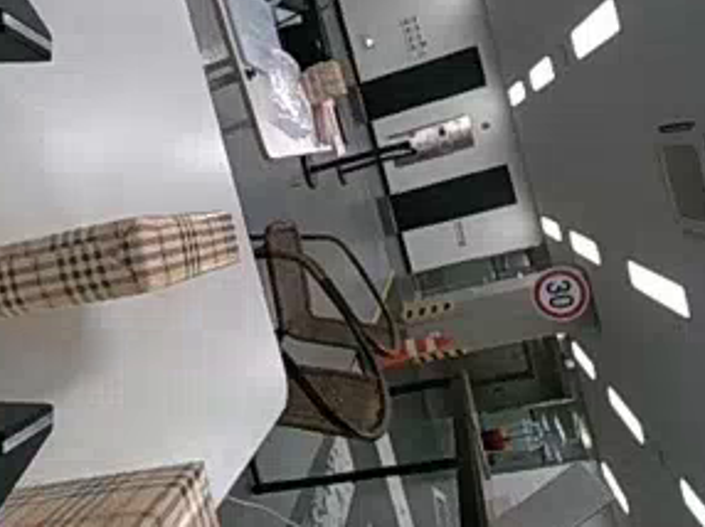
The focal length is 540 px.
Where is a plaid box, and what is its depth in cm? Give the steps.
Position in the image: (119, 259)
Opposite edges: (80, 230), (93, 300)
Size in pixels = √((93 − 80)² + (300 − 230)²) = 71 px
Physical size ≈ 2.8 cm
Distance = focal length × physical size ÷ size in pixels = 540 × 2.8 ÷ 71 = 21.3 cm
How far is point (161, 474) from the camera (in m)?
0.210
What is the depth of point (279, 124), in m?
1.296
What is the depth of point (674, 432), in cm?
561.3
